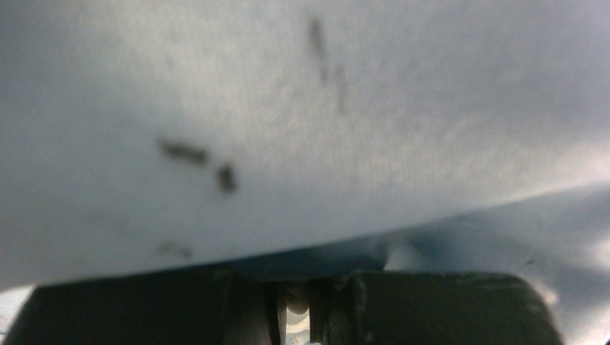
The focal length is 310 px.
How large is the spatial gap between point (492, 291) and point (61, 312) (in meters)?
0.044

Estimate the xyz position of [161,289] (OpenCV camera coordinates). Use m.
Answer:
(-0.015, 0.012, 0.032)

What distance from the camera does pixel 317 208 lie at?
0.061 m

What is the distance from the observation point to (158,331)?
0.096 feet

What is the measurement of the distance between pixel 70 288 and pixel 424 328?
3.7cm

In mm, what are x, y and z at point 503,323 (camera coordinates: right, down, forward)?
(19, 14, 30)

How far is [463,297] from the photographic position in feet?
0.103

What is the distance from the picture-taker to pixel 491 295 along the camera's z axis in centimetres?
3.2

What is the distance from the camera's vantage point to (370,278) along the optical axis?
1.30 inches

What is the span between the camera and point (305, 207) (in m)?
0.061

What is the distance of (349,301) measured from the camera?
0.031 m

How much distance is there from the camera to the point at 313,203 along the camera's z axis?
0.061 meters

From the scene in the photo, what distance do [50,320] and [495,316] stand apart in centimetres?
4.4

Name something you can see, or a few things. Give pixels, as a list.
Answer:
- pillowcase (288, 108)
